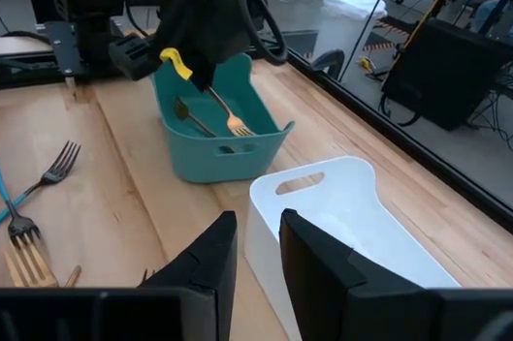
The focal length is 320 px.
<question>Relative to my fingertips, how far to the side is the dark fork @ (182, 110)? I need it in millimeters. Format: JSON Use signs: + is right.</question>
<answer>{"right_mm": -80}</answer>
